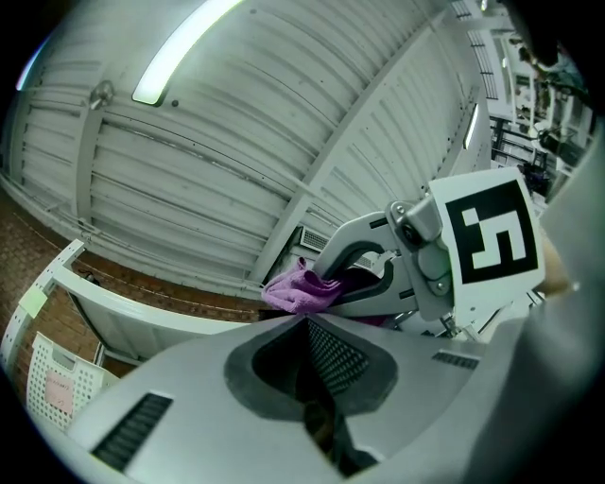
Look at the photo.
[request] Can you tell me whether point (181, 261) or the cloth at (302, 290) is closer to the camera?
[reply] The cloth at (302, 290).
